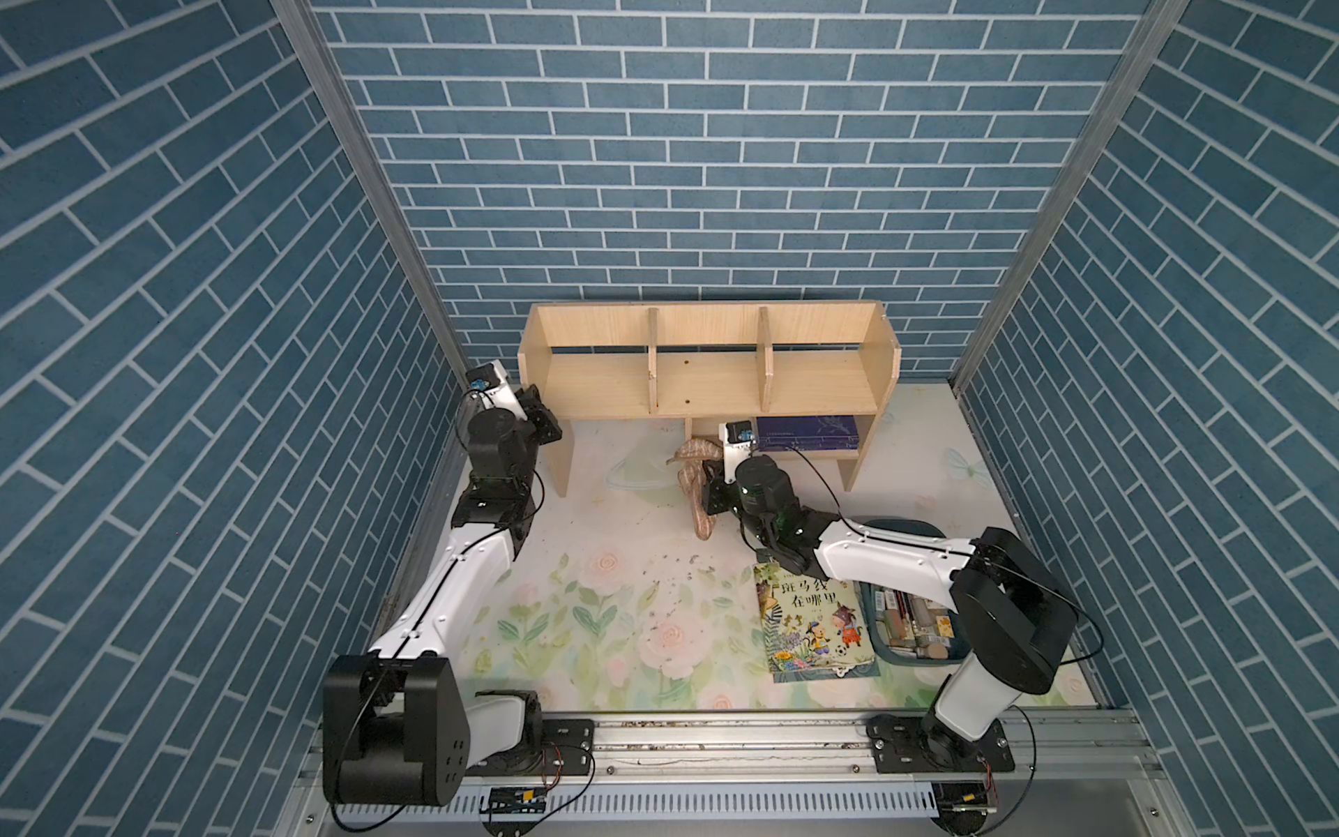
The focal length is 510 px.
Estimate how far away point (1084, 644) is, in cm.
89.2
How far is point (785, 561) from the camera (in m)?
0.66
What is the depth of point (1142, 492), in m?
0.76
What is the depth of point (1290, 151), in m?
0.57
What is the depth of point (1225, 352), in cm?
64.4
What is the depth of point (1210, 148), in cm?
66.3
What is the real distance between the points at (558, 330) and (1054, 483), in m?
0.94
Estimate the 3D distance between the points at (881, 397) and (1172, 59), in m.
0.61
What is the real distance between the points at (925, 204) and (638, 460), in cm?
73.8
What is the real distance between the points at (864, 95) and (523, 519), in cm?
80.2
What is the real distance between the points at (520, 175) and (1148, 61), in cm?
97.8
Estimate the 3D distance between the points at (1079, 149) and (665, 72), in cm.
69.0
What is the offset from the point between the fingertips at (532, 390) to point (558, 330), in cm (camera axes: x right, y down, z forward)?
2.4, -10.5, 6.6
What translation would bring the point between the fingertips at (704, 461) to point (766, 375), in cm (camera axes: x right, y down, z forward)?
9.1, -13.6, -8.8
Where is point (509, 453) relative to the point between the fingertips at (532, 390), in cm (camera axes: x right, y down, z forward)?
3.3, 8.9, -19.2
